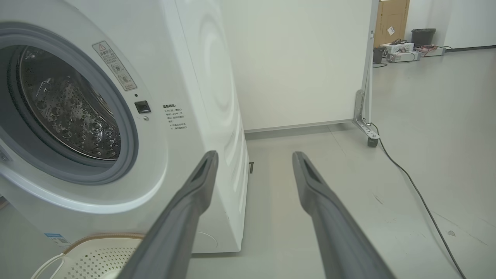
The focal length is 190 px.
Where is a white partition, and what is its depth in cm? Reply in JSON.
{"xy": [302, 61], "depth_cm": 83.8}
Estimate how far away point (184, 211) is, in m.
0.074
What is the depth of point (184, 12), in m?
0.310
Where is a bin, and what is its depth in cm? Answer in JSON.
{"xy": [422, 37], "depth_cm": 244.7}
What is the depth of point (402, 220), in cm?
56.1
